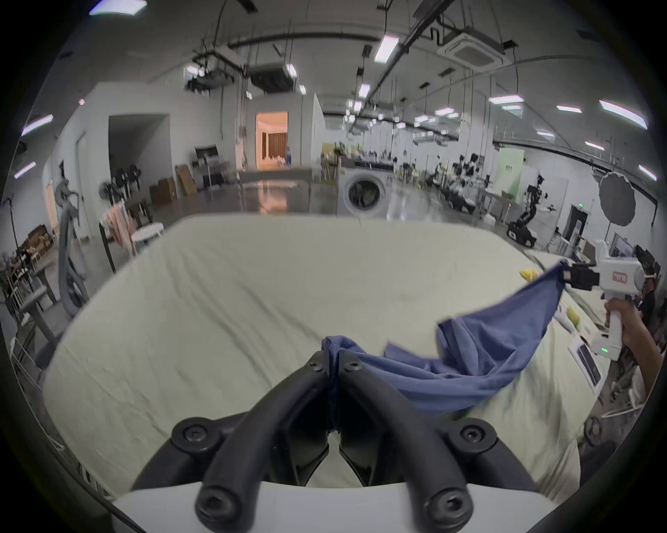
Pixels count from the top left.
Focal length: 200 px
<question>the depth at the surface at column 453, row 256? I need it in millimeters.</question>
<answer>696 millimeters.</answer>
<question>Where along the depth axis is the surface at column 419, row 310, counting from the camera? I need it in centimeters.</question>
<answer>44.0 centimeters.</answer>
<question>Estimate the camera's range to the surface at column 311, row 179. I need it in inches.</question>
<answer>75.7 inches.</answer>
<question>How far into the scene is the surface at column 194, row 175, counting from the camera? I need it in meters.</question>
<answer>4.370 meters.</answer>
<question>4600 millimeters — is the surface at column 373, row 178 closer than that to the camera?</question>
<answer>Yep.</answer>
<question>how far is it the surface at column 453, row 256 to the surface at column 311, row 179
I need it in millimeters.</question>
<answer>1666 millimeters.</answer>
